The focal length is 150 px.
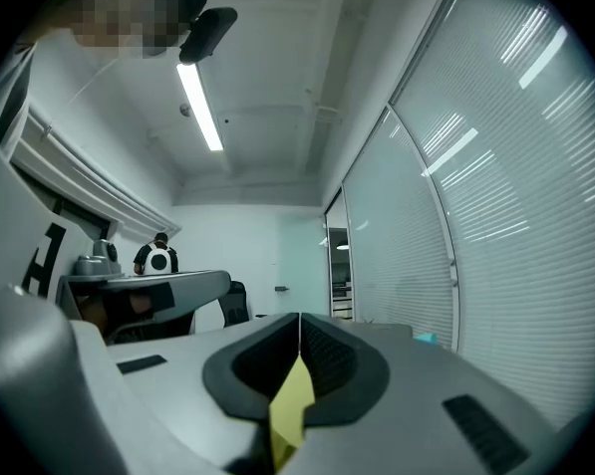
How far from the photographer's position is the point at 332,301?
2.083 meters

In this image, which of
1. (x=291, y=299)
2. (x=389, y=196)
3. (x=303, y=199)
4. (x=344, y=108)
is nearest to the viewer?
(x=389, y=196)

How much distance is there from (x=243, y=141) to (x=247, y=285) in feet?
7.200

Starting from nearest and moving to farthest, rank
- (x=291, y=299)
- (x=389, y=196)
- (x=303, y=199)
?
(x=389, y=196) < (x=291, y=299) < (x=303, y=199)

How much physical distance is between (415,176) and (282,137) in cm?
203.8

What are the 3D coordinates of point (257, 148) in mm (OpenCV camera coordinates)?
(-656, -1456, 2215)

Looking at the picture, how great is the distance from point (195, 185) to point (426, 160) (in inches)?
126.73

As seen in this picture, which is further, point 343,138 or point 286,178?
point 286,178

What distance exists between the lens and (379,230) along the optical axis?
104.4 centimetres

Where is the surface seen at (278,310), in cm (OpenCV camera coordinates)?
(-27.4, 104.4, 201.4)

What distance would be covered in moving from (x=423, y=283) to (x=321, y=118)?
2.062m

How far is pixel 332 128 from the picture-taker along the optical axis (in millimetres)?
1828

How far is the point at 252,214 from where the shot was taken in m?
2.349

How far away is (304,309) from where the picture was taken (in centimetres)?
204.9

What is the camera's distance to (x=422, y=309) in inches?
24.26

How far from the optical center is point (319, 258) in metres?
2.248

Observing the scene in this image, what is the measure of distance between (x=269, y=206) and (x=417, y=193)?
2.074 metres

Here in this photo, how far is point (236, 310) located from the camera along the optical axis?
168.9 cm

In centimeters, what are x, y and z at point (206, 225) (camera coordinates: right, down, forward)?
(-148.5, -19.8, 224.3)

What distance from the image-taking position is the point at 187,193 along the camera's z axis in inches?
93.41

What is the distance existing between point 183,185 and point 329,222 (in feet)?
9.265

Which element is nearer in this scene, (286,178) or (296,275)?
(296,275)

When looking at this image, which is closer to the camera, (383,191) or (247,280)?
(383,191)
